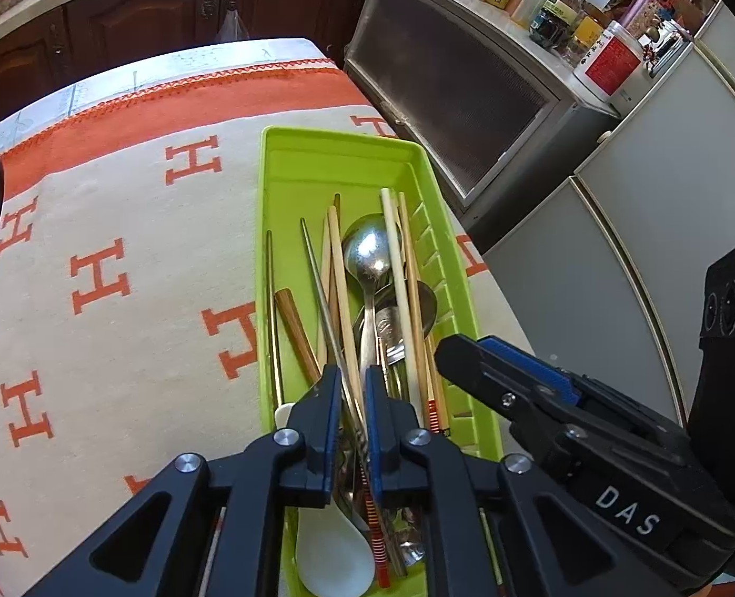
Is point (182, 263) less than 8 centimeters away from where the picture was taken?
no

Is point (228, 202) less than 46 centimeters away from where the picture was taken?
yes

Is point (233, 441) less than 8.9 centimeters away from where the picture was taken?
no

Is point (535, 329) less than 20 centimeters away from where the picture was taken?
no

